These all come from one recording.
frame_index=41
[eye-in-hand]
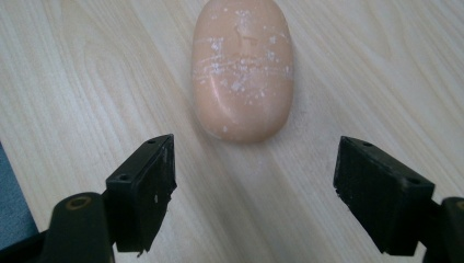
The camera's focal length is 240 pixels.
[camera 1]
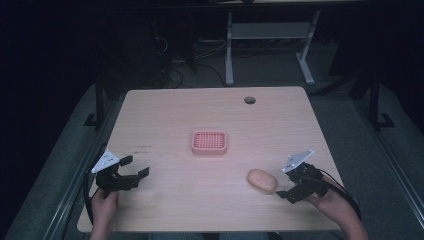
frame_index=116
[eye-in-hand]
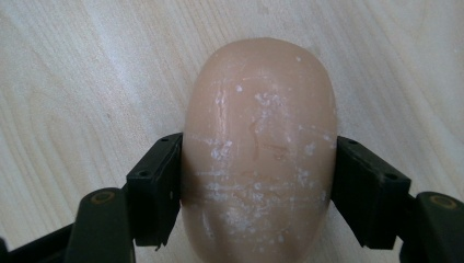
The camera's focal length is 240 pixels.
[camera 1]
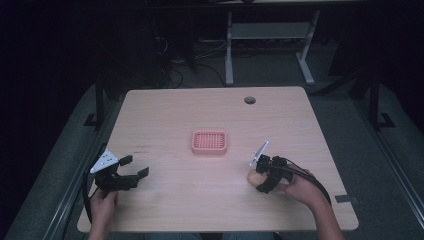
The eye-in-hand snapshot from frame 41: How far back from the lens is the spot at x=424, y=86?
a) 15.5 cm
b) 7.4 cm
a

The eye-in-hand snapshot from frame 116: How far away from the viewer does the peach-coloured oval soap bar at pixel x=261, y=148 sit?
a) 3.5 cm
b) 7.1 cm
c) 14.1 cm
b

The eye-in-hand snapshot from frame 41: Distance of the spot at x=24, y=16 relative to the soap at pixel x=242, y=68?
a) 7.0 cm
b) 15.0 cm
b

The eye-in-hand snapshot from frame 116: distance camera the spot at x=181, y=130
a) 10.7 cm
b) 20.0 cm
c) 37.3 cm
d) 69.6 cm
a

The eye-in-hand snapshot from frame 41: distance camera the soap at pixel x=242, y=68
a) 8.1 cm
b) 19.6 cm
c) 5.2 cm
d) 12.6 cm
d

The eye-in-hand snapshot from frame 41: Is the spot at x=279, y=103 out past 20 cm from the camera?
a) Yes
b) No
b

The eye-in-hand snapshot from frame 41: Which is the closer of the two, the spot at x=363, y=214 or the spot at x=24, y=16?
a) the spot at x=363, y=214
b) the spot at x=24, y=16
a

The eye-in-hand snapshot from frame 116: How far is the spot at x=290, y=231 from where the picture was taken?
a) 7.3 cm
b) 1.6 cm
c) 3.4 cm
a

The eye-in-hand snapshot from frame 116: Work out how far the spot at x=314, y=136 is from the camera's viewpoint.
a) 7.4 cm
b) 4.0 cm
a

